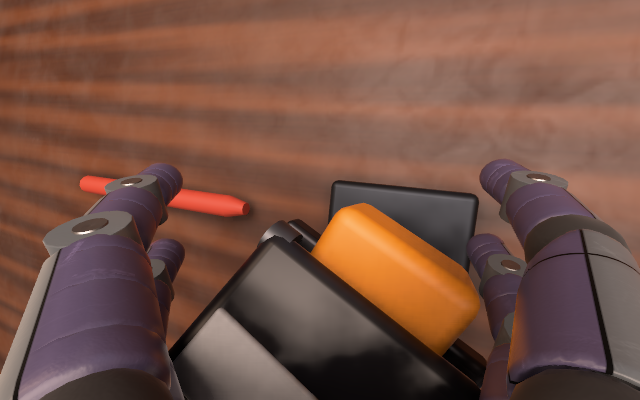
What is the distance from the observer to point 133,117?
329mm

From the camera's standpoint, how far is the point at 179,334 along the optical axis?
1.046ft

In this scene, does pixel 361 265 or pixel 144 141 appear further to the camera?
pixel 144 141

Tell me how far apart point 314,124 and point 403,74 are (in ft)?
0.27

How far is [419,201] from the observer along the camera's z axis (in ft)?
0.66

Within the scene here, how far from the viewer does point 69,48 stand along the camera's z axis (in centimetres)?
36.7

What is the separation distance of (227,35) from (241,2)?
0.03m

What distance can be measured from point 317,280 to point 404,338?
0.04 metres

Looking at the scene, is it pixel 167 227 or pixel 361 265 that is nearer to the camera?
pixel 361 265

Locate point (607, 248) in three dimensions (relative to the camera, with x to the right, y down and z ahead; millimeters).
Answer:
(67, 11, 64)

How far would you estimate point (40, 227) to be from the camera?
1.355 ft

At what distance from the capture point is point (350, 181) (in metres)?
0.22

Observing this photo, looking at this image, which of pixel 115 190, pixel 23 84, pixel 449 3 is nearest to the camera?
pixel 115 190

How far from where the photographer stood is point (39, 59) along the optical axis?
393mm

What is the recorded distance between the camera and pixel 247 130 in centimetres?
27.2

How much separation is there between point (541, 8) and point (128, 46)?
0.41 metres

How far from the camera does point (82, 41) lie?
357 millimetres

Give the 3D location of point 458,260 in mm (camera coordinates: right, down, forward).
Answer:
(98, 43, 193)

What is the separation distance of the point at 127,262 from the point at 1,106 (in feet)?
2.02

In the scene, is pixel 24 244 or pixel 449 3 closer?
pixel 449 3

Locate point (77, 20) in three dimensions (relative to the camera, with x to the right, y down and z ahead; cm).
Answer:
(-31.9, -23.6, 35.9)

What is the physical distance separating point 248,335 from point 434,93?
20.5 cm

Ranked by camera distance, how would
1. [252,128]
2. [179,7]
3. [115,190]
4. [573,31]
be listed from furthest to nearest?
[179,7] > [252,128] > [573,31] > [115,190]
